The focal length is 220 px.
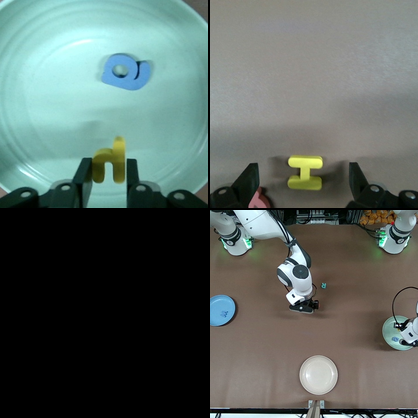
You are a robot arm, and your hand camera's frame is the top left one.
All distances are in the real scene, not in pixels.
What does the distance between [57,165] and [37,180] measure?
2.1cm

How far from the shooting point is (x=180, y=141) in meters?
0.184

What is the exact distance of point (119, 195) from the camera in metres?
0.208

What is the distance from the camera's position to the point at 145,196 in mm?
112

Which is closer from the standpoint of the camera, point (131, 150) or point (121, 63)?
point (121, 63)

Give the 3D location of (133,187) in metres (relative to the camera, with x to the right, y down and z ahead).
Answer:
(0.016, 0.045, 0.121)

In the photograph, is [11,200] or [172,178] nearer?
[11,200]

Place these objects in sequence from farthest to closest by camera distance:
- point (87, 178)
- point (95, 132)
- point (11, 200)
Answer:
1. point (95, 132)
2. point (87, 178)
3. point (11, 200)

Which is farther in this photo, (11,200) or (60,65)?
(60,65)

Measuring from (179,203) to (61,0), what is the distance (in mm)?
134

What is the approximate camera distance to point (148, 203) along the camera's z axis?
0.344 ft

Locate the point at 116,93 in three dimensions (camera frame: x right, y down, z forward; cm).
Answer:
(1.0, -0.8, 17.4)

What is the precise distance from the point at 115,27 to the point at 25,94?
0.087 meters

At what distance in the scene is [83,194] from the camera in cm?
13.2

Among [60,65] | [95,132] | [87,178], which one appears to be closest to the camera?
[87,178]

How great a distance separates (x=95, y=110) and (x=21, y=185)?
9.3 cm

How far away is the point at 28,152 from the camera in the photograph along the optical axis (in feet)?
0.652

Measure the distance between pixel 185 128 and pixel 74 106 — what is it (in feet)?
0.302

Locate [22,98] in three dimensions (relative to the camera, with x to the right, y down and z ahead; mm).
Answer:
(-64, -4, 180)

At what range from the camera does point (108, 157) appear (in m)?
0.154

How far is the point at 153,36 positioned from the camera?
0.496ft

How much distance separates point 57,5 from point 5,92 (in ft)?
0.256

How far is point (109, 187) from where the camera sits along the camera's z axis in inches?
8.23
